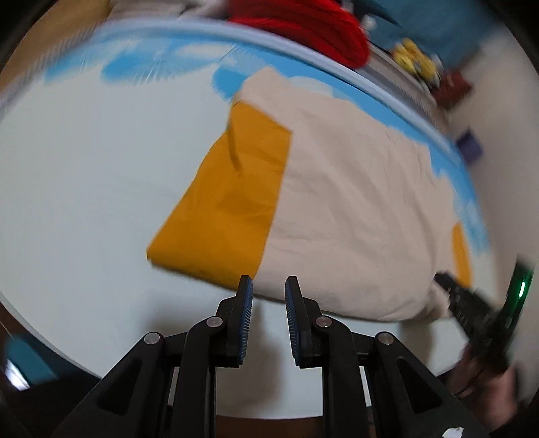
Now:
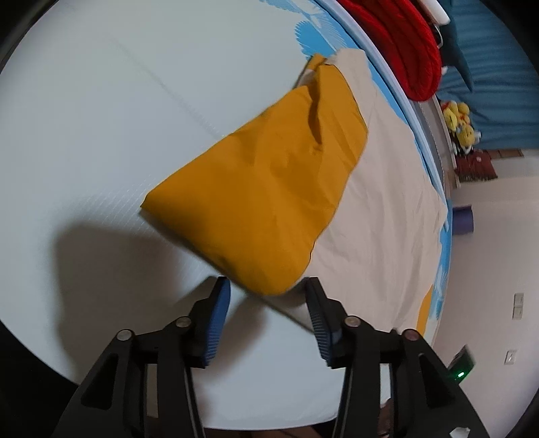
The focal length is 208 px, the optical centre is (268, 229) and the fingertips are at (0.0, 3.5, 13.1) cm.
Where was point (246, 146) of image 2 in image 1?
[192, 199]
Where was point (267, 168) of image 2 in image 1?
[210, 207]
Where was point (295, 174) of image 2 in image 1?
[231, 200]
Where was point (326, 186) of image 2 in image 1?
[258, 196]
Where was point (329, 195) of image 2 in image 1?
[264, 201]
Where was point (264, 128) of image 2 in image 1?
[200, 181]
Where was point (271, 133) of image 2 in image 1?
[206, 182]
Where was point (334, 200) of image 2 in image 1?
[271, 202]
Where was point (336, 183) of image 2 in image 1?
[269, 189]
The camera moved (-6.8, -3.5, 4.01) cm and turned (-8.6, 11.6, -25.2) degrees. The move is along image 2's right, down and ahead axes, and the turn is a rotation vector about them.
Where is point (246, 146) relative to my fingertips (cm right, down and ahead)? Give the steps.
In image 1: (192, 199)
Lens distortion: small
With the camera's turn undone = (192, 199) rotated by (8.6, -11.6, 25.2) degrees = (167, 118)
Disparity in x = 167 - 246 = -79 px
Pixels from centre = 167 - 268 = -101 px
Depth = (focal length * move right - pixels from centre * move ahead) / disparity = (208 * (-6.8) - (-101) * 4.01) / (-79) = (-1414.4 - (-405.01)) / (-79) = -1009.39 / (-79) = 12.8 cm
Right of the camera ~ -1.4 cm
Down from the camera ~ -5.3 cm
Offset = (right, down, depth) - fingertips = (-1.4, -5.3, 12.8) - (0.0, 3.5, 13.1) = (-1.4, -8.8, -0.3) cm
Would the fingertips close on that exact spot? no
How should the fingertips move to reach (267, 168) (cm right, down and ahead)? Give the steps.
In image 1: (210, 207)
Lens distortion: small
With the camera's turn undone = (210, 207) rotated by (8.6, -11.6, 25.2) degrees = (184, 137)
Disparity in x = 184 - 267 = -83 px
Pixels from centre = 184 - 268 = -84 px
Depth = (focal length * move right - pixels from centre * move ahead) / disparity = (208 * (-6.8) - (-84) * 4.01) / (-83) = (-1414.4 - (-336.84)) / (-83) = -1077.56 / (-83) = 13.0 cm
Right of the camera = (x - centre x) * depth / focal length = (267 - 268) * 13.0 / 208 = -0.1 cm
Down from the camera = (y - centre y) * depth / focal length = (168 - 229) * 13.0 / 208 = -3.8 cm
Offset = (right, down, depth) - fingertips = (-0.1, -3.8, 13.0) - (0.0, 3.5, 13.1) = (-0.1, -7.3, -0.1) cm
Would the fingertips close on that exact spot? no
